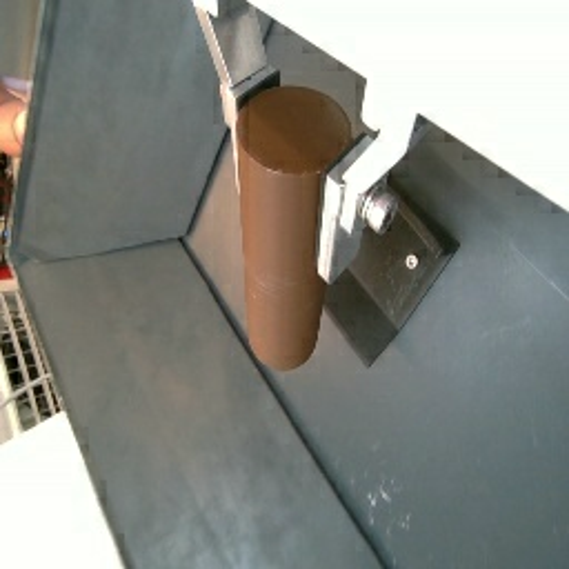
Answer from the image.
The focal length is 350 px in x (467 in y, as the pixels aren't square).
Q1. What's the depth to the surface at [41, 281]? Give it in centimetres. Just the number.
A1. 48.1

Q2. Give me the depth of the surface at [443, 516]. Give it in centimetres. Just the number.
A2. 31.6

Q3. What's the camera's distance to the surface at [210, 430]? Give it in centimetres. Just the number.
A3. 39.8

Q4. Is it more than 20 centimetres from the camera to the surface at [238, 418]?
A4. yes

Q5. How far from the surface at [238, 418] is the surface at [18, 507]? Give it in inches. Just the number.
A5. 10.1

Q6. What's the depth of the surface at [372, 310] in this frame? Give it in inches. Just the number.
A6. 12.9

